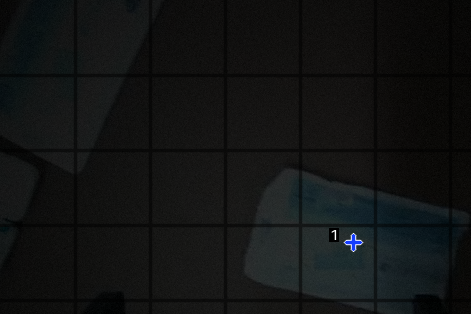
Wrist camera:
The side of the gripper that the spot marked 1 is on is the right.
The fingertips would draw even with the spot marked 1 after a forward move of 41 cm.
